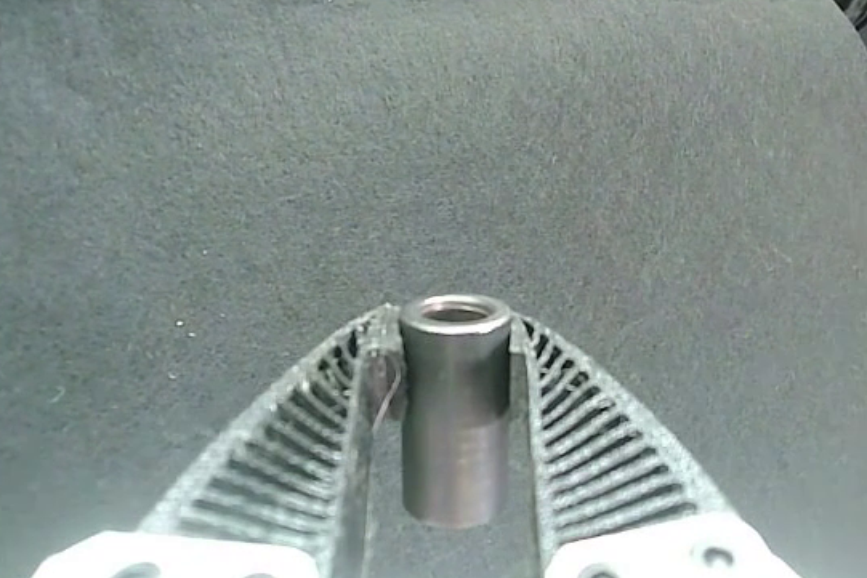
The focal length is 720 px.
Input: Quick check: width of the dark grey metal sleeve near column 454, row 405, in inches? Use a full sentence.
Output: The physical width of the dark grey metal sleeve near column 454, row 405 comes out to 0.7in.
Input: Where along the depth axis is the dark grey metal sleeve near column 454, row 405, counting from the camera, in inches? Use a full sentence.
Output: Relative to the camera, the dark grey metal sleeve near column 454, row 405 sits at a depth of 4.9in.
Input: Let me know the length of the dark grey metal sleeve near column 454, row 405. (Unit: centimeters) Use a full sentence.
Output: The overall length of the dark grey metal sleeve near column 454, row 405 works out to 4.2cm.
